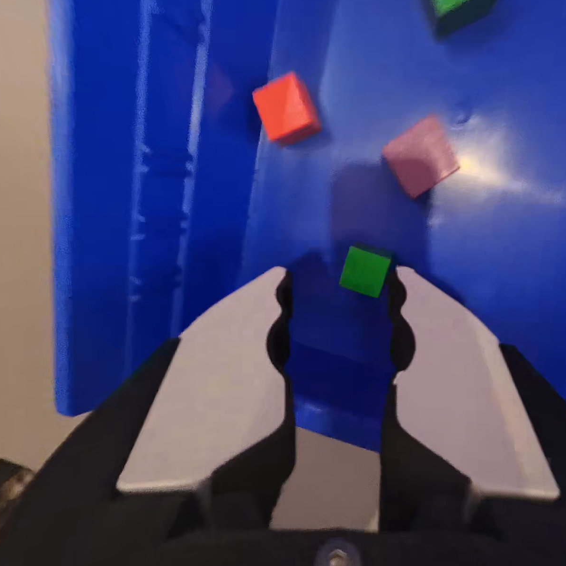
Operator: I want to know how far the red cube near (x=287, y=108) is from the camera. Report lengths in mm.
Robot: 170
Operator: Distance of the small green cube near (x=365, y=271) from the lens (mm)?
Robot: 174
Operator: Estimate depth: the pale purple cube near (x=421, y=156). Report lengths in mm.
Robot: 151
Operator: Is the surface at (x=335, y=452) nearer the camera than the surface at (x=116, y=33), or is it the reverse?
Robot: surface at (x=116, y=33)
Operator: farther from camera: the surface at (x=511, y=196) or the surface at (x=410, y=481)?
Robot: surface at (x=511, y=196)
